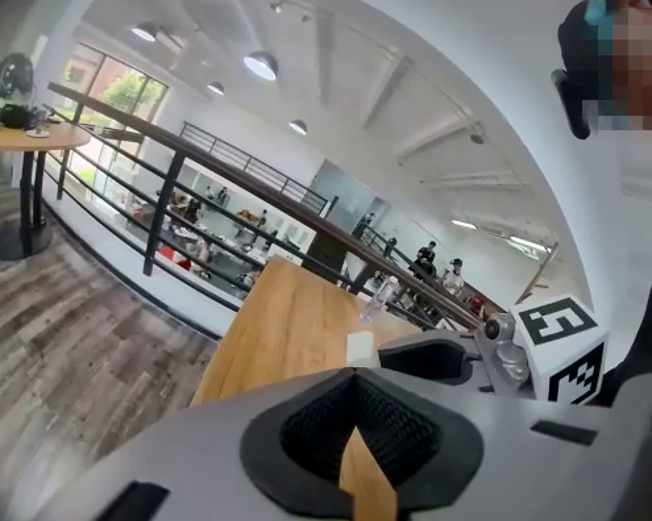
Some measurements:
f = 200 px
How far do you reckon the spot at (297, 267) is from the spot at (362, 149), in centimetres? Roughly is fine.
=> 635 cm
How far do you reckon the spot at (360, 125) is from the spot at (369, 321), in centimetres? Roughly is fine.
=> 668 cm
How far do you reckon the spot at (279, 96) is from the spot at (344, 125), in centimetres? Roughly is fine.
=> 223 cm
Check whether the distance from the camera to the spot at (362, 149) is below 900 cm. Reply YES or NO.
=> YES
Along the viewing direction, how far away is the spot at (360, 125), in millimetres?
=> 5640 mm
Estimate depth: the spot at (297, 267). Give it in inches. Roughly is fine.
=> 37 in
